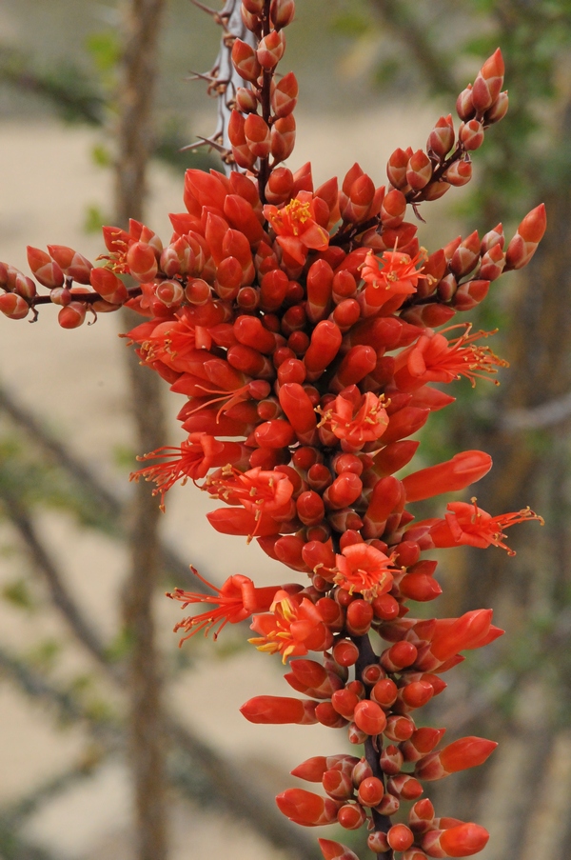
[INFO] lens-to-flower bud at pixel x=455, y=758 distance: 28 cm
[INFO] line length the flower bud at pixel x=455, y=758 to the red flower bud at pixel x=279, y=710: 4 cm
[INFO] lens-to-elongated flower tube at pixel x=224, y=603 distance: 29 cm
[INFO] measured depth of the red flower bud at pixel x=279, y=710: 28 cm
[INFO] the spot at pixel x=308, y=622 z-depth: 27 cm
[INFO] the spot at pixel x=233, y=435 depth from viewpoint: 30 cm
